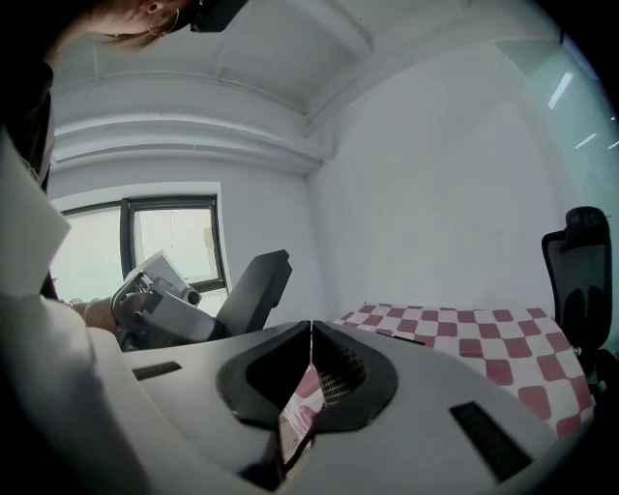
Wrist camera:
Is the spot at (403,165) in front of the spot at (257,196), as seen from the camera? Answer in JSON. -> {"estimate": true}
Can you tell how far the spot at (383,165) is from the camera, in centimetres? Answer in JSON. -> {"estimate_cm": 106.8}
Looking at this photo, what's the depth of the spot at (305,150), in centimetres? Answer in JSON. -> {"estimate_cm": 135.8}
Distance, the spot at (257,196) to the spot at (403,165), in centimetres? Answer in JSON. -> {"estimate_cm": 136.9}
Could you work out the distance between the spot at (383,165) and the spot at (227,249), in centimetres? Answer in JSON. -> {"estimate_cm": 152.8}
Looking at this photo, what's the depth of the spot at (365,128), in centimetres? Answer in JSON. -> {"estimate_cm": 111.3}
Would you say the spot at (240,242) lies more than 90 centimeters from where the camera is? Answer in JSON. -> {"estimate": true}
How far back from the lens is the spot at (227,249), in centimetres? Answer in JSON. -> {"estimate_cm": 119.0}
